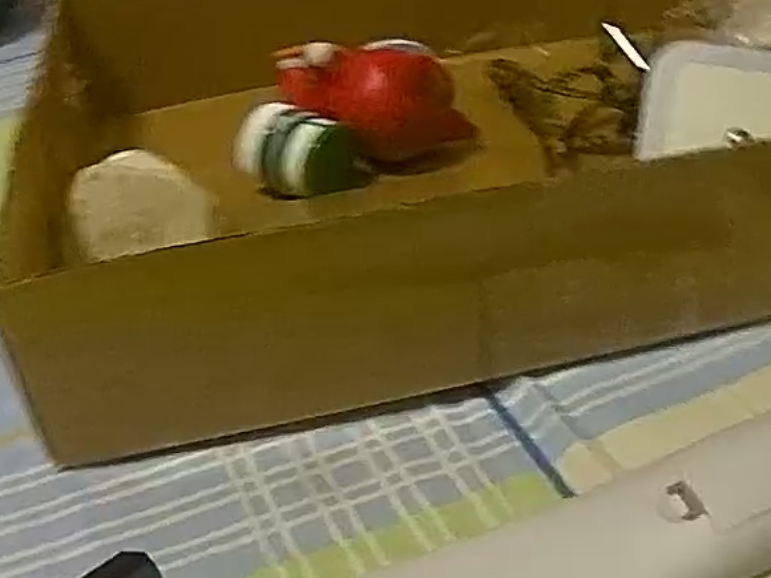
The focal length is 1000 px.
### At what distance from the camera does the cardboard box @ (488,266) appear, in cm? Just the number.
25.0

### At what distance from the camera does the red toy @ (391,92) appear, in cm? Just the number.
34.0

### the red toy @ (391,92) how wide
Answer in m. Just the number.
0.059

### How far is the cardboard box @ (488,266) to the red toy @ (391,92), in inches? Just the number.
4.6

